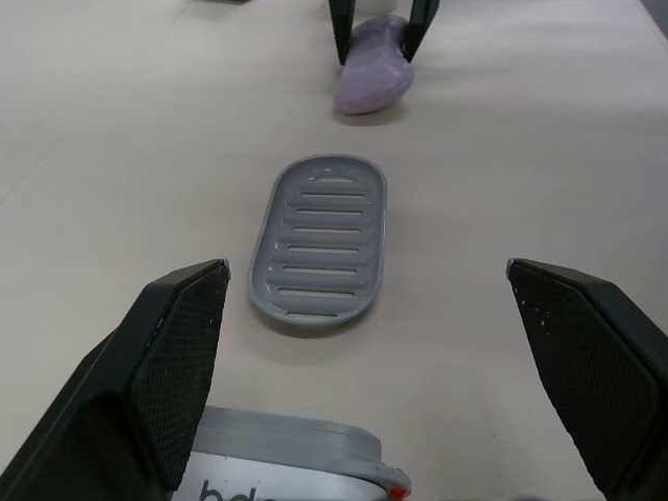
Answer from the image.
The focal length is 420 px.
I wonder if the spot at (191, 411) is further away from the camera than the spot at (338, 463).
No.
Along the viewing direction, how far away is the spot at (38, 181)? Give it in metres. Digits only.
0.245
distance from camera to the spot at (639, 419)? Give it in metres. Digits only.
0.060
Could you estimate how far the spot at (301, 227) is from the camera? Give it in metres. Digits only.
0.200
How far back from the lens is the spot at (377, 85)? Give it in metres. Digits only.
0.245
